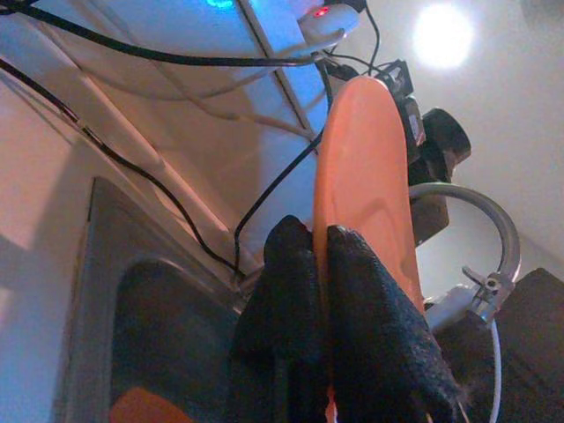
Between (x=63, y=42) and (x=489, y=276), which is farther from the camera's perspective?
(x=489, y=276)

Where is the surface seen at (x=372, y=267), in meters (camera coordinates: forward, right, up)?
(0.073, 0.018, -0.010)

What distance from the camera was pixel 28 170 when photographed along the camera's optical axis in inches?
9.64

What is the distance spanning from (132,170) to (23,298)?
0.756 ft

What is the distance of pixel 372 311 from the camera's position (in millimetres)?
64

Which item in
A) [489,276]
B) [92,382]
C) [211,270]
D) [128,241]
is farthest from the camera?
[211,270]

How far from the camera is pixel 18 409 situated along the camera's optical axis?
0.146 m

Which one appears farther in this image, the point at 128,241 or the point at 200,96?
the point at 200,96

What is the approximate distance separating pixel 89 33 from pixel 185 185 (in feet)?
0.682

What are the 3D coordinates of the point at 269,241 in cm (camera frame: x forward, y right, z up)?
(8.8, -0.3, -0.6)

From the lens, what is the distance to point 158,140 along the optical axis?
395 millimetres

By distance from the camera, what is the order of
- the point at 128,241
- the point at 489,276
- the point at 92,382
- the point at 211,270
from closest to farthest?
the point at 92,382
the point at 128,241
the point at 489,276
the point at 211,270

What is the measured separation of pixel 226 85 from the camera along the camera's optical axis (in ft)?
1.240

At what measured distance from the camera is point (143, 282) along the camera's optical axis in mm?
306

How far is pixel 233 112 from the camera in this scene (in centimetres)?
40.3

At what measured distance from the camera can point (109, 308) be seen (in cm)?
23.6

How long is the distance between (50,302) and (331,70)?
357mm

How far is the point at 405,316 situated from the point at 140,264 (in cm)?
28.7

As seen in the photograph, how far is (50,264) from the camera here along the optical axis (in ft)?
0.699

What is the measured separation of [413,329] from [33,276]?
209 mm

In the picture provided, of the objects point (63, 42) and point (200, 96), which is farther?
point (200, 96)

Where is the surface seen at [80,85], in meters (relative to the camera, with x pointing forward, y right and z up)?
(0.330, -0.187, 0.121)

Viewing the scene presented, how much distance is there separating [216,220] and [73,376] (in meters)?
0.310
